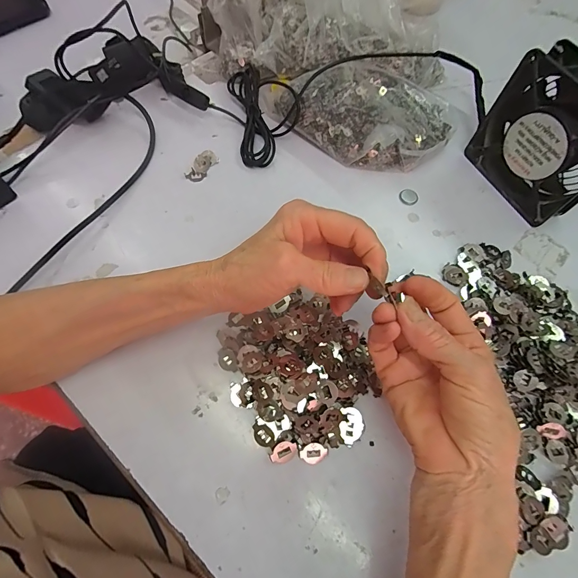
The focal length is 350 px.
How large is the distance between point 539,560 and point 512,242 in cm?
26.7

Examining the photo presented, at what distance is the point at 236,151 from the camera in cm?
38.4

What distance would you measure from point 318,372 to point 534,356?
0.581 feet

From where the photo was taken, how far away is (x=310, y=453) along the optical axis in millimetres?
255

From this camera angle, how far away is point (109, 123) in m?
0.397

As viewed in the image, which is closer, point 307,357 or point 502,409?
point 502,409

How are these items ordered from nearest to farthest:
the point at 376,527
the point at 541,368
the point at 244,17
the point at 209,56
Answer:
the point at 376,527 < the point at 541,368 < the point at 244,17 < the point at 209,56

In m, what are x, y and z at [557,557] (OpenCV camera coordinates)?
(0.184, 0.184, 0.238)

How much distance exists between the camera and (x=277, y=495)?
9.65 inches

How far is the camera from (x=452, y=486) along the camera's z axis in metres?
0.188

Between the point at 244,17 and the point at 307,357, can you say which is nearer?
the point at 307,357

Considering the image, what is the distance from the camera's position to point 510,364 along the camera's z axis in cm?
29.1

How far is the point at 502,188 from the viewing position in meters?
0.377

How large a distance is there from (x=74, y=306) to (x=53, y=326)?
0.019m

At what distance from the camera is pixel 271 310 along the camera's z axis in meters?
0.297

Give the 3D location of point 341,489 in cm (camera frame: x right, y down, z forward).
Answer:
(3.8, 14.4, 24.9)

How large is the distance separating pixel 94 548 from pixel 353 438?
0.834 feet

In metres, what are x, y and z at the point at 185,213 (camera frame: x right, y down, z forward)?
(-0.104, -0.076, 0.347)

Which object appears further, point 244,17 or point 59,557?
point 244,17

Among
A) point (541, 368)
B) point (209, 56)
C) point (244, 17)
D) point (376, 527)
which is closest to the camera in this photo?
point (376, 527)

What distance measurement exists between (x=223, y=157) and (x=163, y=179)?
68 mm

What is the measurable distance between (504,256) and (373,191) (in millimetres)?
146

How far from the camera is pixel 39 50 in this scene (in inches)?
19.35
